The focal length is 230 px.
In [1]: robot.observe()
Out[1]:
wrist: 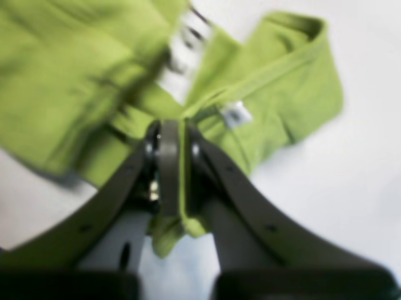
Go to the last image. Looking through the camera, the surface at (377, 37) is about 206 mm away.
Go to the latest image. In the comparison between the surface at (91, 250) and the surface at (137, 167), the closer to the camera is the surface at (91, 250).
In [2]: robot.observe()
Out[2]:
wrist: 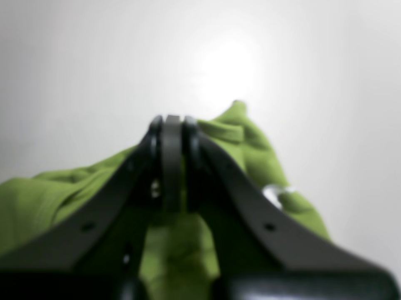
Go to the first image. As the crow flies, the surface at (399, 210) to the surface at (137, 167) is 328 mm.
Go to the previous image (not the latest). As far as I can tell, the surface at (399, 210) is 283 mm from the camera.
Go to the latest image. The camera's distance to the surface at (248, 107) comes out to 183 mm.
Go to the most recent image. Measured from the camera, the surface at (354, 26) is 200 mm away.
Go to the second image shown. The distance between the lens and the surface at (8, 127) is 163 mm.
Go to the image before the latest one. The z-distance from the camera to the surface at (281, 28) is 175 mm.
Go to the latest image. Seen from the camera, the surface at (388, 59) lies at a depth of 199 mm.
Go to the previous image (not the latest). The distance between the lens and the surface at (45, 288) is 35 mm.
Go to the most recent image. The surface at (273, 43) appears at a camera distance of 191 mm.
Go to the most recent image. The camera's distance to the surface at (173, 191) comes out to 97 mm.
